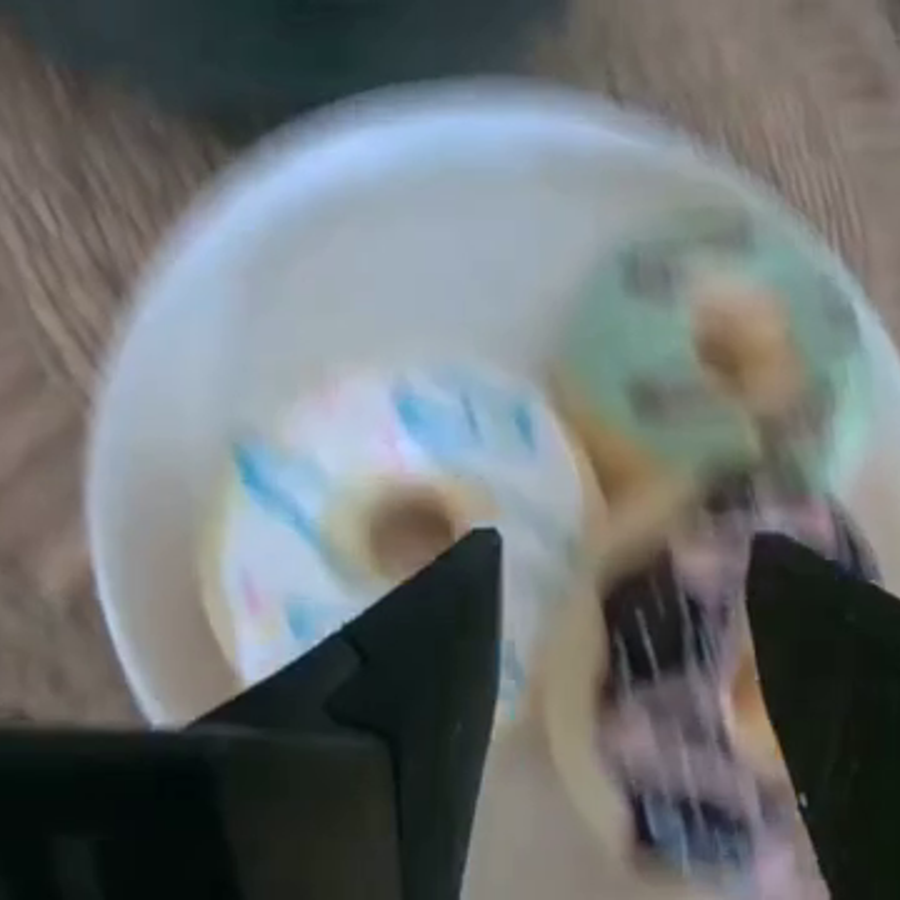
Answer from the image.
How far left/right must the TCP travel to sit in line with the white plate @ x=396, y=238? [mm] left by 51 mm
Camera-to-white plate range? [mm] approx. 208 mm
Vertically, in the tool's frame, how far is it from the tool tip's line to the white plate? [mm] up by 33 mm
